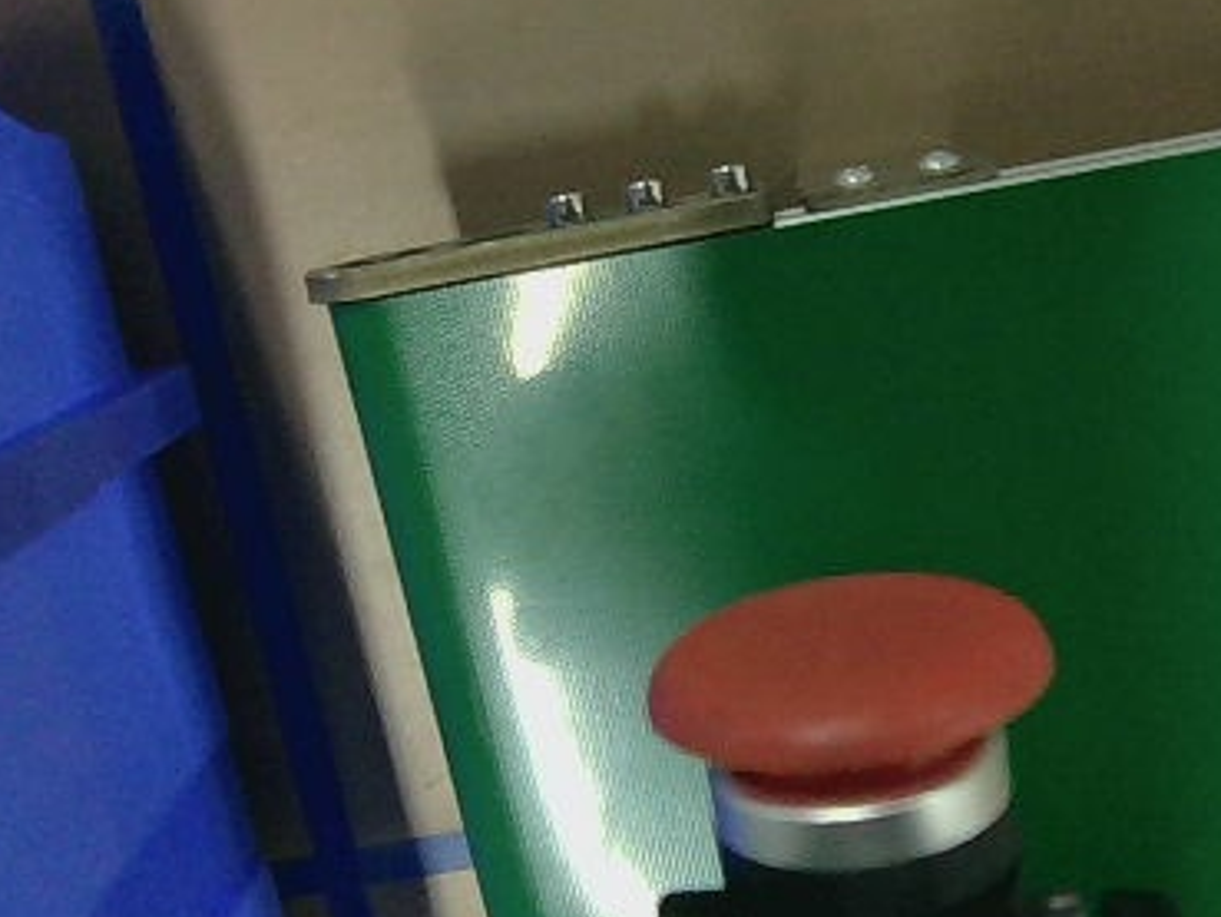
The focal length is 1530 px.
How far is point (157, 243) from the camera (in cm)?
32.7
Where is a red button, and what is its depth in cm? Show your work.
Location: (858, 673)
Edges: (652, 693), (1051, 660)
Apparent size = √((1051 − 652)² + (693 − 660)²) = 400 px
True size ≈ 4.1 cm
Distance = focal length × true size ÷ apparent size = 1530 × 4.1 ÷ 400 = 15.7 cm
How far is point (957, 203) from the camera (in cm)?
26.1
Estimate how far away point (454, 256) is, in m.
0.259
